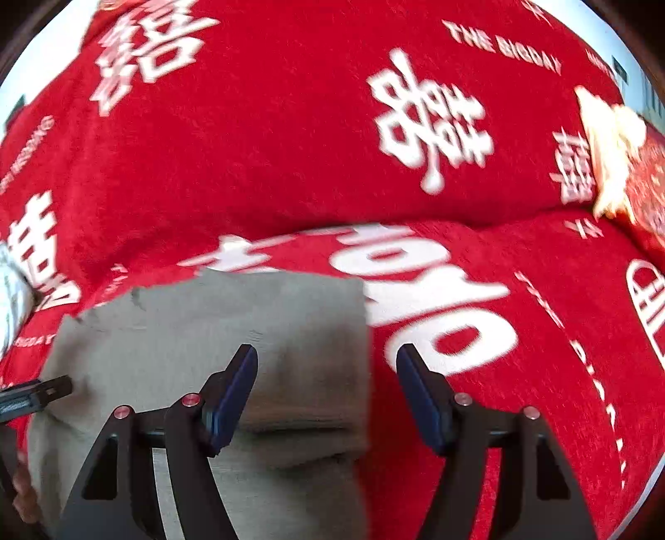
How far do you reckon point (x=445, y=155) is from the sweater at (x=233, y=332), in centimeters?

Roughly 33.1 cm.

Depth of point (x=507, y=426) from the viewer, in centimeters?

Roughly 5.9 cm.

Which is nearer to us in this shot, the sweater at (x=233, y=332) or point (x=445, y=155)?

The sweater at (x=233, y=332).

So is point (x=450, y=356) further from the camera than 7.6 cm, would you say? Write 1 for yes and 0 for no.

1

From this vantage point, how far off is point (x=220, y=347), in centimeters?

Roughly 20.0 cm.

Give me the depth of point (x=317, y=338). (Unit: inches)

Roughly 7.6 in.

